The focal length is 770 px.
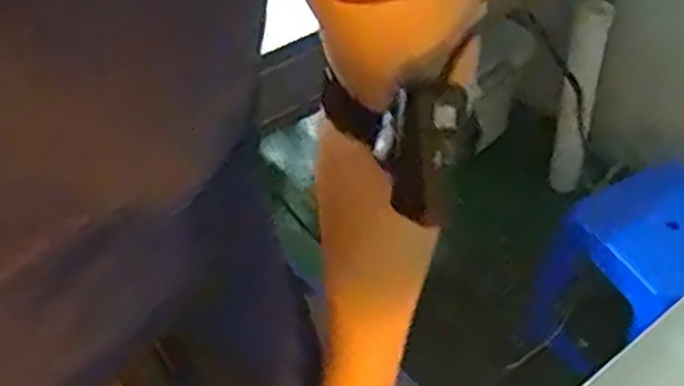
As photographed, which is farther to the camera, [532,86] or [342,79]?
[532,86]

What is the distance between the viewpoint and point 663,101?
1.609 meters

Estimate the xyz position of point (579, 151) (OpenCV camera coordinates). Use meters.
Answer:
(0.526, -0.095, 1.667)

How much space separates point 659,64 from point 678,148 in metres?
0.196

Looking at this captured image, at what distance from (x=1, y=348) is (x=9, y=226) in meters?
0.043

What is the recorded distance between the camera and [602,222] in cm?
123.0

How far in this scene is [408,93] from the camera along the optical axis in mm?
395

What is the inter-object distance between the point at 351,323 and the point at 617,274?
837 millimetres

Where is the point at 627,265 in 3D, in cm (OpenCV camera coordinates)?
(45.7, 11.3, 117.7)

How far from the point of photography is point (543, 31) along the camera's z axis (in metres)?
1.583

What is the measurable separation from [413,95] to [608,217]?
93.4 cm

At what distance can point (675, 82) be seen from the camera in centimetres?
156.2

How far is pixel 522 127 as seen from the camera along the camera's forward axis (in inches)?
70.12

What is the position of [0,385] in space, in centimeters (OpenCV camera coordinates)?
(-10.7, 6.3, 27.0)

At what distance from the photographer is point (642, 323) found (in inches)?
44.85

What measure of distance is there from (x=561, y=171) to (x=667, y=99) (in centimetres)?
28.0

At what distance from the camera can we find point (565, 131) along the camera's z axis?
1654mm

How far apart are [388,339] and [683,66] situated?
1.282m

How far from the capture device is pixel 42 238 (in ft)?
0.843
